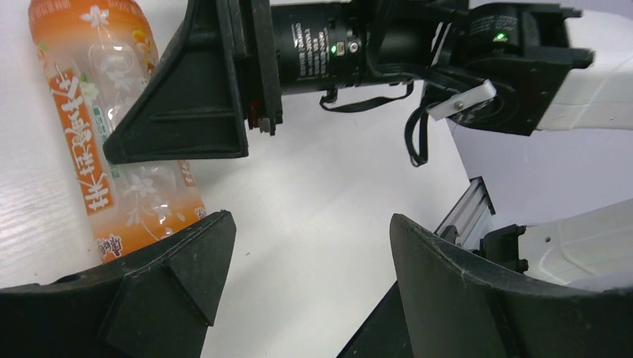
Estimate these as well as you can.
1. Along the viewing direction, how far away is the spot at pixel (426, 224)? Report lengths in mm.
521 mm
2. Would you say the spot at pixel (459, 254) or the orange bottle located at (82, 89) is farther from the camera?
the orange bottle located at (82, 89)
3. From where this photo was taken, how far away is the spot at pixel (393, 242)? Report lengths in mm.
142 mm
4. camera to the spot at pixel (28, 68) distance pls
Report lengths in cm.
21 cm
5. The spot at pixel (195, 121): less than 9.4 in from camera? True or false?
true
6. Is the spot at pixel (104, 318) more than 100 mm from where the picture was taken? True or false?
false
